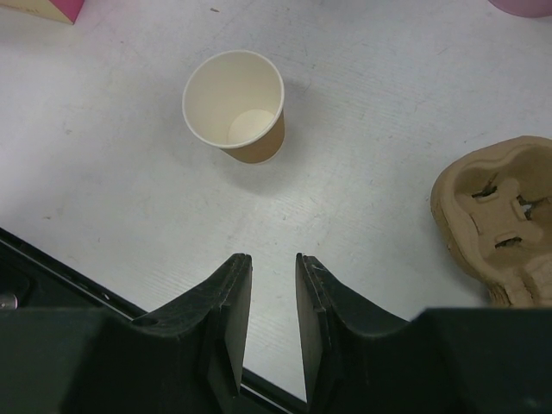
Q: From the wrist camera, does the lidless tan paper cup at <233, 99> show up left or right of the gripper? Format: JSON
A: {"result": "left"}
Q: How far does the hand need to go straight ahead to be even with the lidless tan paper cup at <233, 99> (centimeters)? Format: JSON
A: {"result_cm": 22.4}
